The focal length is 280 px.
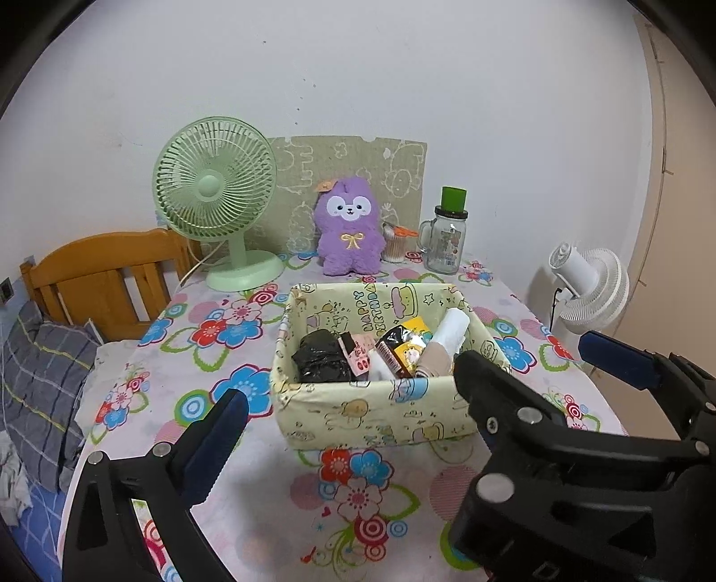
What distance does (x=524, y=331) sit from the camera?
1.347 feet

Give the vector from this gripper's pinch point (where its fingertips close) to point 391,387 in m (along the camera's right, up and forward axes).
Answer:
(0.022, -0.017, 0.056)

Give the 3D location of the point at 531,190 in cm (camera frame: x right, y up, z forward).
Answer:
(49.5, 35.5, 62.9)

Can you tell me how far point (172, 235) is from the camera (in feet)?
1.747

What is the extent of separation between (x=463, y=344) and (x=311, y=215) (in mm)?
484

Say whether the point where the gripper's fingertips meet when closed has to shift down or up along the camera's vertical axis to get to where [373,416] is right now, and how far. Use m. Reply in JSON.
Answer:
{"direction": "down", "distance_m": 0.045}

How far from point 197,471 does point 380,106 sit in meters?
0.671

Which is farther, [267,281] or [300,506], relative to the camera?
[267,281]

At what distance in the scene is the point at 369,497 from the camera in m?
0.200

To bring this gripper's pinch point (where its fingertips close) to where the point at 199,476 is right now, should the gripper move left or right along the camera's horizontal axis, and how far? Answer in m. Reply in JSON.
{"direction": "left", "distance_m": 0.051}

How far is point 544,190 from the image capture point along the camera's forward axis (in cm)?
63.1

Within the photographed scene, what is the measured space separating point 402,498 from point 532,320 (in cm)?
40.0

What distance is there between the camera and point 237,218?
0.399 metres

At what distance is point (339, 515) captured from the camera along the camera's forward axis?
0.185 m

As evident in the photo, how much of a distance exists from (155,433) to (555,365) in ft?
1.778

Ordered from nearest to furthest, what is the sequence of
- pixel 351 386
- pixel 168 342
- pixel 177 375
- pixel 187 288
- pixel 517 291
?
pixel 351 386 < pixel 177 375 < pixel 168 342 < pixel 187 288 < pixel 517 291

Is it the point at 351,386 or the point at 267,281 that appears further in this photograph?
the point at 267,281

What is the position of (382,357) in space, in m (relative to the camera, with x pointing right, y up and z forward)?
(0.020, -0.042, 0.258)

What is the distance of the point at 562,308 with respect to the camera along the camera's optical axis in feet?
2.223

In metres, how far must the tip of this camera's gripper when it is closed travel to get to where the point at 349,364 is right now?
0.121

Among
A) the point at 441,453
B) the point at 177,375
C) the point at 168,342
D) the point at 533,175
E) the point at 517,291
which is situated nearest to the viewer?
the point at 441,453

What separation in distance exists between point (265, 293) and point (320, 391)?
347mm

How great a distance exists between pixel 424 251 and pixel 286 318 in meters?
0.437

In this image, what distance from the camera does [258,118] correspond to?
1.530 feet

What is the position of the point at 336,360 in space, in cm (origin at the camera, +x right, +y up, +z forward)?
(-2.2, -4.3, 24.5)

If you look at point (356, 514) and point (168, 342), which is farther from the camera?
point (168, 342)

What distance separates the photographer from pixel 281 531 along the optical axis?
16.7 cm
